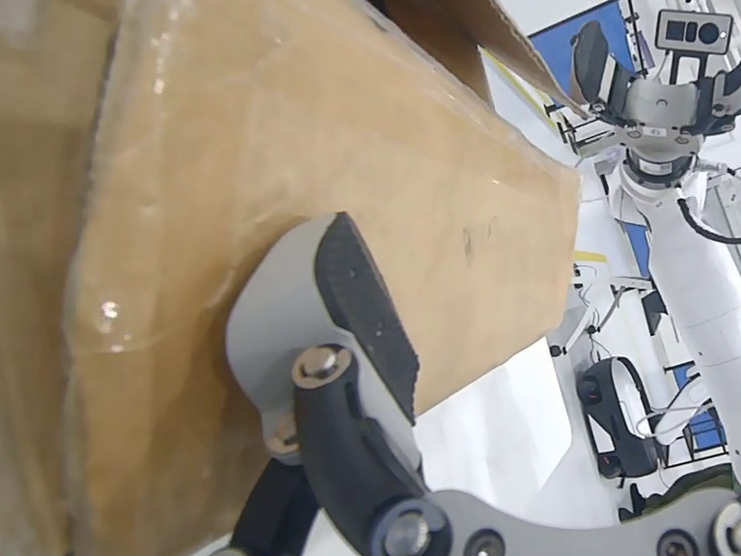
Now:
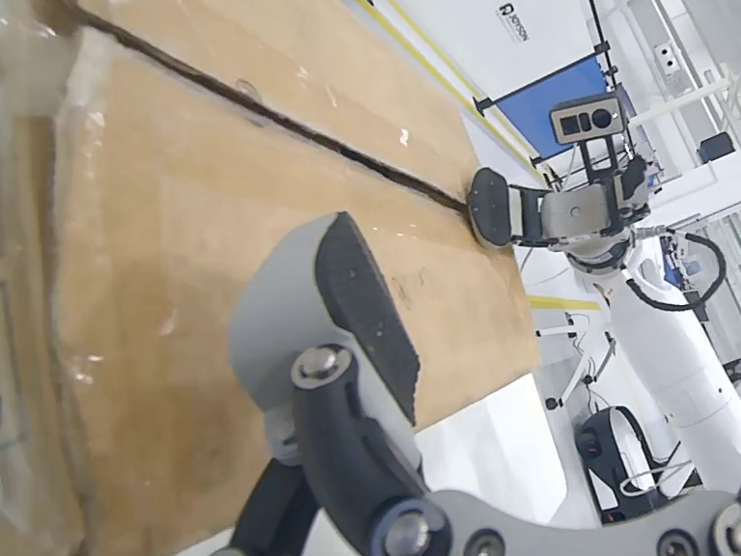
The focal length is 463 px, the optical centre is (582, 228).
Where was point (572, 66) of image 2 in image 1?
[592, 10]
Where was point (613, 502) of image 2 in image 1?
[610, 446]
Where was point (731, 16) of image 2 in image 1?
out of view
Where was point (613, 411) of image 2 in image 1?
[614, 361]
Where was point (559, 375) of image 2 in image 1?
[563, 325]
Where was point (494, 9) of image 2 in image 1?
out of view
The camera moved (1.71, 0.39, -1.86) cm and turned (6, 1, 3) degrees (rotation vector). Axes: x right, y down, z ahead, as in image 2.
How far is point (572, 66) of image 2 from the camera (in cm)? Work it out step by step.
Same point in image 1: (592, 10)
Lens distortion: small
With the camera's turn undone = (592, 10) rotated by (-6, -1, -3) degrees = (574, 67)
Shift in x = 574 − 572 = 2 px, too small to triangulate
Depth ≈ 355.3 cm
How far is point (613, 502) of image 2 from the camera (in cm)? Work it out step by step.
Same point in image 1: (610, 446)
Lens distortion: small
With the camera's turn undone = (610, 446) rotated by (-6, -1, -3) degrees = (617, 507)
Shift in y = 507 − 502 = 5 px, too small to triangulate
Depth ≈ 272.0 cm
